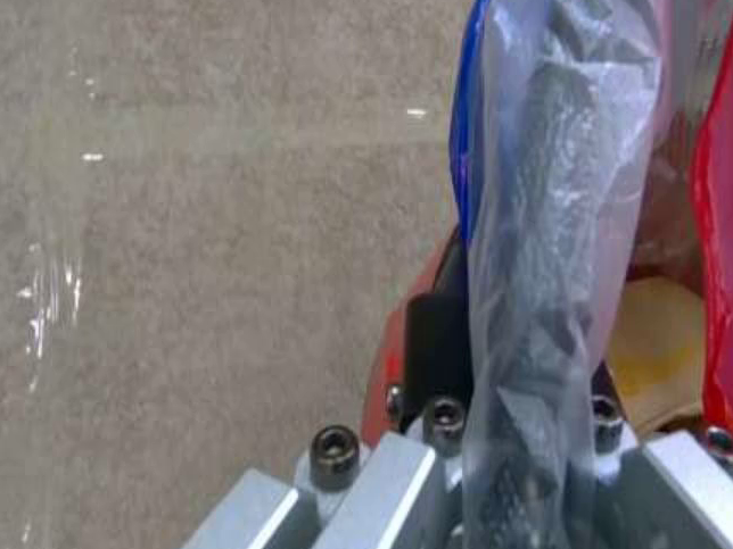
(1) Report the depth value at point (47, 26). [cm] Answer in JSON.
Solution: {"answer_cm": 53.4}
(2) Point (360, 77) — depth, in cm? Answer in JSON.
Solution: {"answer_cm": 54.6}
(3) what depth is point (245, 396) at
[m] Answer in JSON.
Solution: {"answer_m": 0.418}
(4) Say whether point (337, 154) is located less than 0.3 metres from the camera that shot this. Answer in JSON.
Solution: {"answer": false}
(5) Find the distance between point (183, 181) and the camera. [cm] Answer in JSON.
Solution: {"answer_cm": 48.4}
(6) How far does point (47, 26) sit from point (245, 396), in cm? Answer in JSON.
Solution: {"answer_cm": 32.5}
